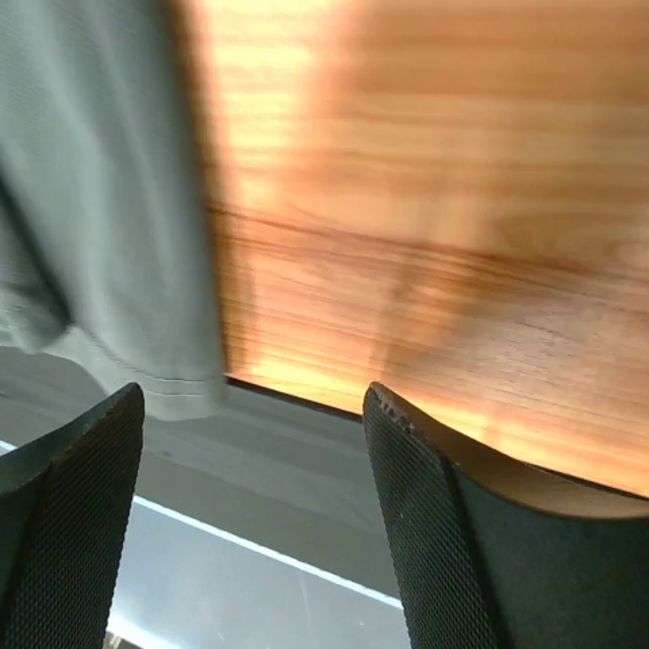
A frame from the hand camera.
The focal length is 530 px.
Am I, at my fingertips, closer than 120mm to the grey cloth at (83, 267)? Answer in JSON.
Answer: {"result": true}
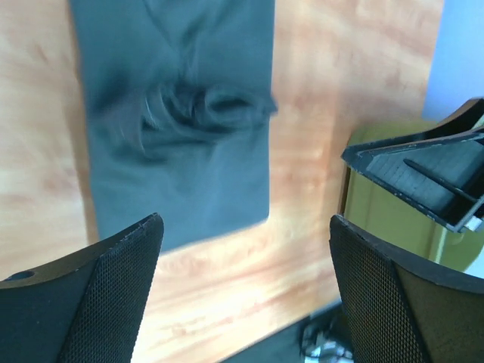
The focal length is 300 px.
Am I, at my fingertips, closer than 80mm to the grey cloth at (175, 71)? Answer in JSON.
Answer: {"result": false}
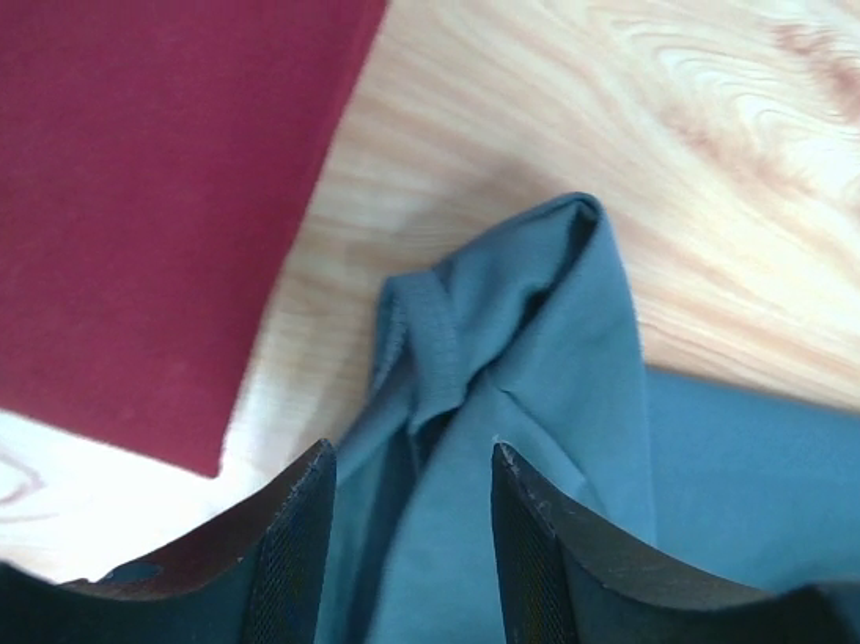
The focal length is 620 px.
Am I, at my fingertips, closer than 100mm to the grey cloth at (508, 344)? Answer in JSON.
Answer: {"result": true}
